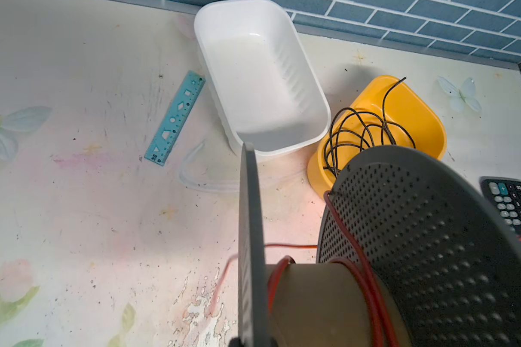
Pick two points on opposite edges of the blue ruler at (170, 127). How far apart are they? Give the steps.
Physical size ≈ 15.6 cm
Edge pixels: (153, 161), (198, 74)
Size in pixels = √((198 - 153)² + (161 - 74)²) = 98 px
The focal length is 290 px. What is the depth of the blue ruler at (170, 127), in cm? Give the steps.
Distance = focal length × physical size / size in pixels = 290 × 15.6 / 98 = 46.2 cm
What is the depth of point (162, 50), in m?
0.477
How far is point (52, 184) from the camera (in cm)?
38.5
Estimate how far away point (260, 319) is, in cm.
6.7
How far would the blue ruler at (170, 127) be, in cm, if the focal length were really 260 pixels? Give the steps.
Distance = focal length × physical size / size in pixels = 260 × 15.6 / 98 = 41.4 cm
